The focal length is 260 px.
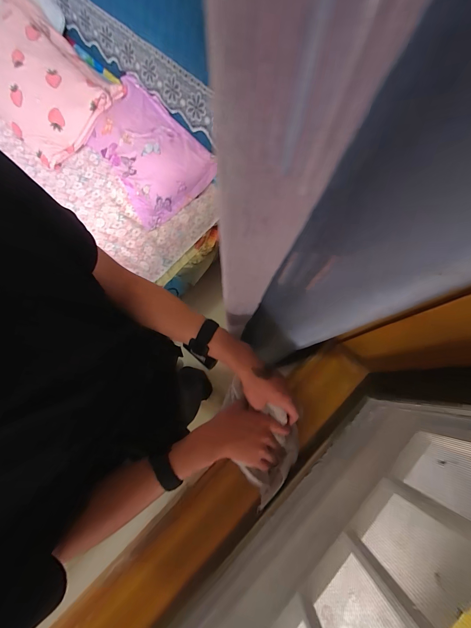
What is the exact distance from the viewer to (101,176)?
134.1 cm

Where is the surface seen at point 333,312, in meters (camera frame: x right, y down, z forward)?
(0.119, -0.002, 0.320)

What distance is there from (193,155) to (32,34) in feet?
3.907

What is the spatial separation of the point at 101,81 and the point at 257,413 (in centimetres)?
185.3

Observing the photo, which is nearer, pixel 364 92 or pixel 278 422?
pixel 364 92

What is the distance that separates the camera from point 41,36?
1417 mm

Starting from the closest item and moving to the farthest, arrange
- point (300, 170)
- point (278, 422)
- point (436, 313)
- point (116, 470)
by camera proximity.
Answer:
1. point (300, 170)
2. point (436, 313)
3. point (116, 470)
4. point (278, 422)

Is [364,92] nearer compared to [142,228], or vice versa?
[364,92]

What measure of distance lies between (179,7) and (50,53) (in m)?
0.814

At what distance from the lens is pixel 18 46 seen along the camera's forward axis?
4.576 feet

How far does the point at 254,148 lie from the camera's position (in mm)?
124

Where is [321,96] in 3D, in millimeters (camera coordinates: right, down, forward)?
(32, -82, 99)

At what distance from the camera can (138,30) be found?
1.265 m

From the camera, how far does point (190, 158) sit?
1.239 m

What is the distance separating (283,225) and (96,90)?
5.700ft

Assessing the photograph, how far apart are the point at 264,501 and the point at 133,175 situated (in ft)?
4.514

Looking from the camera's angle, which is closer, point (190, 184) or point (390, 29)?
point (390, 29)

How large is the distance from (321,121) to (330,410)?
0.505 metres

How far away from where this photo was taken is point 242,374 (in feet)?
1.398

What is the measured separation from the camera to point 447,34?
3.71 inches

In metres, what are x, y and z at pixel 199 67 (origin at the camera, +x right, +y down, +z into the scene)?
(-0.150, -1.043, 1.115)

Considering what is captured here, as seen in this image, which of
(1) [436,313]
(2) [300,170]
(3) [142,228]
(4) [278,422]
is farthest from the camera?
(3) [142,228]

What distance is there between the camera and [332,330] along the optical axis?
0.369 m
